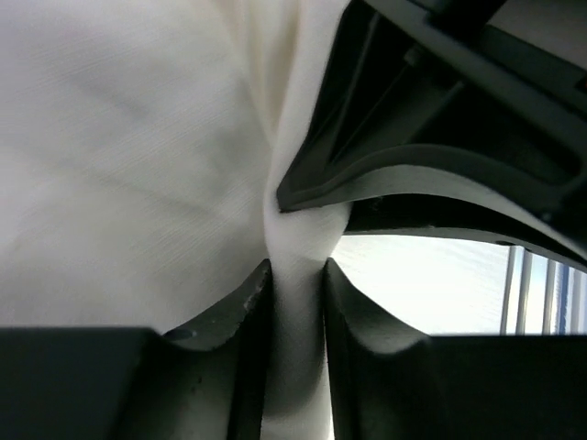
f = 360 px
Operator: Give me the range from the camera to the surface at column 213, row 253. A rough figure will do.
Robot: 14 cm.
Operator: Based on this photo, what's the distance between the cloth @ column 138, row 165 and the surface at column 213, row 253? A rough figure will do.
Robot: They're about 4 cm apart.
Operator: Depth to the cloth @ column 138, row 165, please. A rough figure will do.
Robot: It's about 13 cm away.
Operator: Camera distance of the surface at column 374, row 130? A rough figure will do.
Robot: About 10 cm.
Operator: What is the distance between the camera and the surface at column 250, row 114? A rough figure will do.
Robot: The depth is 16 cm.
